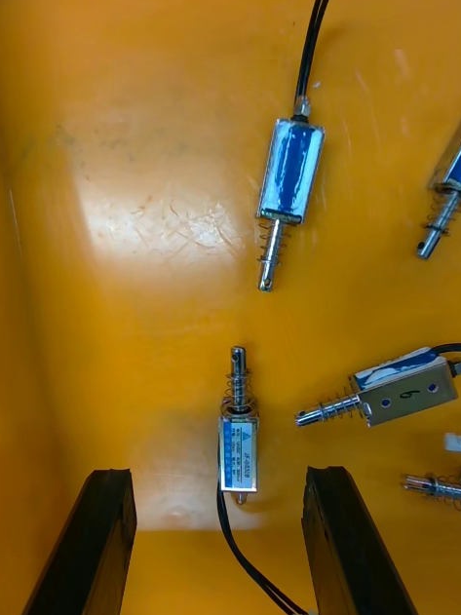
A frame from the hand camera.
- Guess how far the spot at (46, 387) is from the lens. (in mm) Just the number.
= 152
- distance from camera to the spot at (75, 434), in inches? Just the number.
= 6.1
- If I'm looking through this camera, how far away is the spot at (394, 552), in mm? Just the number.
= 151
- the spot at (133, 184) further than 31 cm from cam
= no
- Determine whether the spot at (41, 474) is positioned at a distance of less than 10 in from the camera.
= yes
